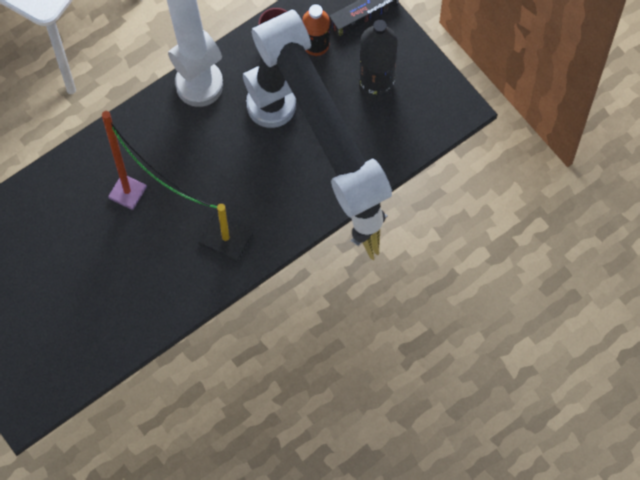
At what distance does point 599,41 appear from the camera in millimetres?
4331

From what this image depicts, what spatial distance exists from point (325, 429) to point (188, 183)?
0.948 meters

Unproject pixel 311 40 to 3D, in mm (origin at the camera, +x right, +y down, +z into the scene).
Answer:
(-21, -495, 4202)

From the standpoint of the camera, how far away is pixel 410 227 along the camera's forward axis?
16.241ft

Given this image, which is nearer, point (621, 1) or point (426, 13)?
point (621, 1)

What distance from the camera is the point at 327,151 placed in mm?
3665

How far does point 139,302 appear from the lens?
4032mm

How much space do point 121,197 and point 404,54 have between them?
80.1cm

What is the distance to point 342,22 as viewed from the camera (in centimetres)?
426.5

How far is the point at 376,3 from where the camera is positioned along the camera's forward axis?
428.5 cm

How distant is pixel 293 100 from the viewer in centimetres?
418.8

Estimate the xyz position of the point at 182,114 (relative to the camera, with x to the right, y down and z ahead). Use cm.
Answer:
(-34.2, -31.2, 421.4)

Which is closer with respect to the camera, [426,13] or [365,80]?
[365,80]

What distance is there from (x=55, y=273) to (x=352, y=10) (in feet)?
3.275

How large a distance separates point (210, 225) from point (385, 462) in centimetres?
99.4

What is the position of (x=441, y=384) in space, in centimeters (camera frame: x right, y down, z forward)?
(34.3, 40.8, 477.4)

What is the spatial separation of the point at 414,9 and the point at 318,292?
97.2cm

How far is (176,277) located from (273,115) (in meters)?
0.473

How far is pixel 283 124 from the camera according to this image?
4.198 meters

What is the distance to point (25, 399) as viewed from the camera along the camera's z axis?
3945 millimetres
